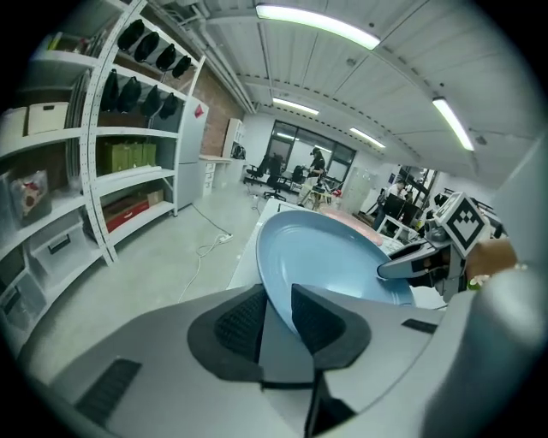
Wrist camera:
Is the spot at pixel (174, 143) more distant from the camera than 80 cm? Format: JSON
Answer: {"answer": true}
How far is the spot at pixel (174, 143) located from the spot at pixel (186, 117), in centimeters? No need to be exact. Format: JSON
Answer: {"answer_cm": 35}
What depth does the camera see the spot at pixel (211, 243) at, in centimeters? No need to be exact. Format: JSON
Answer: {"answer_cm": 133}
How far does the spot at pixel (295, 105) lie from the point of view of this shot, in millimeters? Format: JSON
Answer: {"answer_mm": 2638}
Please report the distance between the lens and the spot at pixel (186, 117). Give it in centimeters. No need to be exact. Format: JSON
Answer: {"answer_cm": 110}
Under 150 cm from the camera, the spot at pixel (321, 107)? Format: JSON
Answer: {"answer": false}
